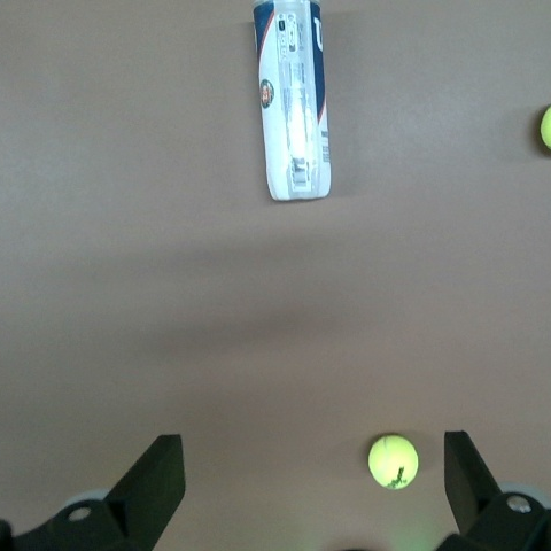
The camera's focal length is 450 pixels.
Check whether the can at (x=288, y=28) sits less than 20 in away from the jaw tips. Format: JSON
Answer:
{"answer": true}
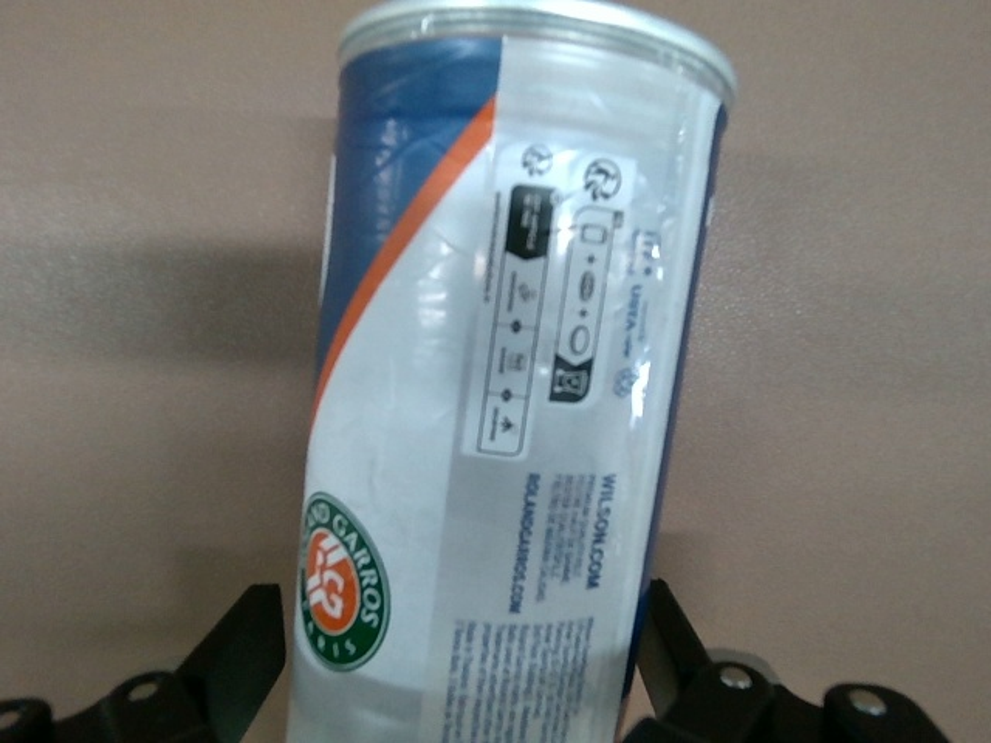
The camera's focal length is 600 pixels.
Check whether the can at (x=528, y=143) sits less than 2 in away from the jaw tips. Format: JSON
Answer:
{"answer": false}
